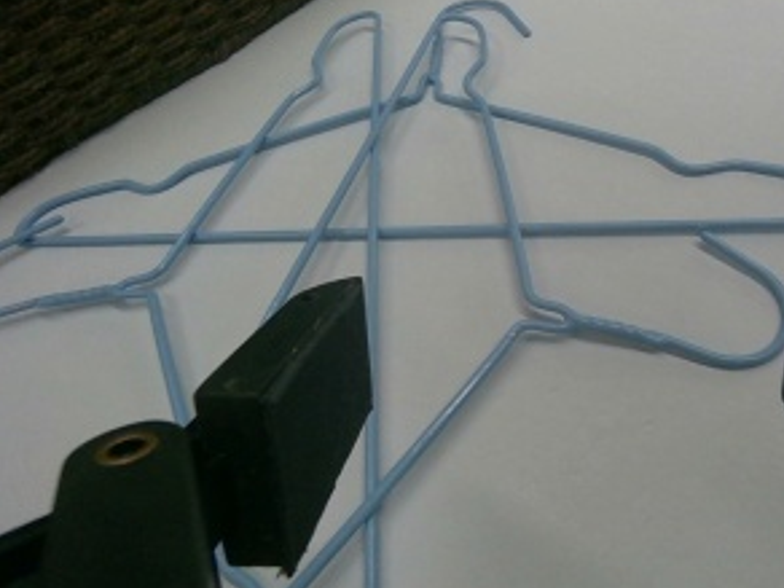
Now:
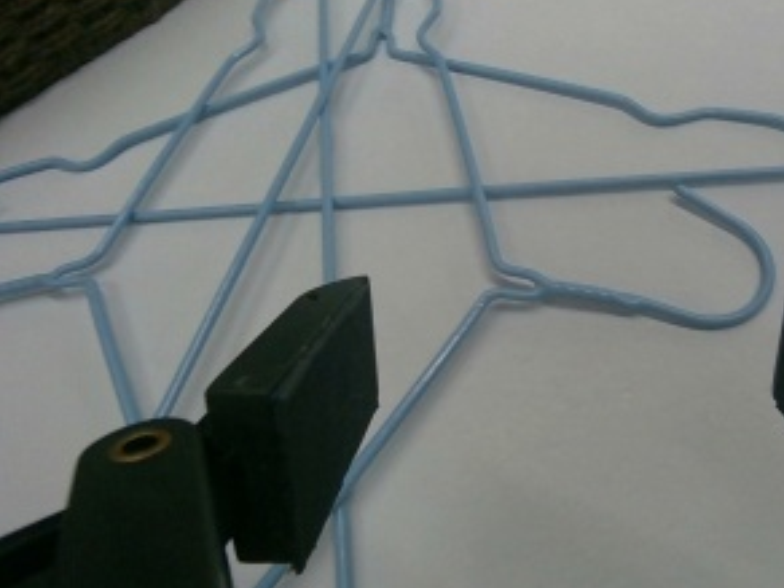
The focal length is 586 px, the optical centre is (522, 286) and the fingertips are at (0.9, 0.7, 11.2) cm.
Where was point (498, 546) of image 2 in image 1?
[517, 566]
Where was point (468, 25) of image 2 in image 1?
[511, 74]
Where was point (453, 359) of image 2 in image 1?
[484, 385]
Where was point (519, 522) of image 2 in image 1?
[539, 543]
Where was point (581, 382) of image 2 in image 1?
[605, 413]
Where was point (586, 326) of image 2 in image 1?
[612, 360]
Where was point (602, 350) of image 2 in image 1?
[626, 383]
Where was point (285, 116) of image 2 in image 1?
[338, 151]
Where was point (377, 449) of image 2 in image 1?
[407, 466]
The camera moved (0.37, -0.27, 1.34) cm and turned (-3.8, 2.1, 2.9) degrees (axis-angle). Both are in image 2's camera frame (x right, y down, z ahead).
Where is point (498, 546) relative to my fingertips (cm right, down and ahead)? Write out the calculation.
Same point in image 1: (517, 566)
Lens distortion: small
With the camera's turn undone = (517, 566) rotated by (3.8, -2.1, -2.9) degrees = (509, 520)
Parallax in y = 520 - 546 = -26 px
Pixels from centre = 520 - 286 = 234 px
Depth = (focal length * move down - pixels from centre * move ahead) / parallax = (586 * (-0.27) - 234 * 1.34) / (-26) = (-158.22 - 313.56) / (-26) = -471.78 / (-26) = 18.1 cm
Right of the camera = (x - centre x) * depth / focal length = (498 - 522) * 18.1 / 586 = -0.7 cm
Down from the camera = (y - centre y) * depth / focal length = (546 - 286) * 18.1 / 586 = 8.0 cm
Offset = (right, down, depth) - fingertips = (-0.7, 8.0, 18.1) - (0.9, 0.7, 11.2) = (-1.6, 7.3, 6.9) cm
Between the fingers? no
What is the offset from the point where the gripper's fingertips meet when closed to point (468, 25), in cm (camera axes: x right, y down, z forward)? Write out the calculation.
Same point in image 1: (511, 74)
Lens distortion: small
With the camera's turn undone = (511, 74) rotated by (3.8, -2.1, -2.9) degrees = (477, 30)
Parallax in x = 477 - 468 = 9 px, too small to triangulate
Estimated depth ~ 31.0 cm
Right of the camera = (x - centre x) * depth / focal length = (468 - 522) * 31.0 / 586 = -2.9 cm
Down from the camera = (y - centre y) * depth / focal length = (25 - 286) * 31.0 / 586 = -13.8 cm
Offset = (right, down, depth) - fingertips = (-2.9, -13.8, 31.0) - (0.9, 0.7, 11.2) = (-3.8, -14.5, 19.8) cm
Between the fingers? no
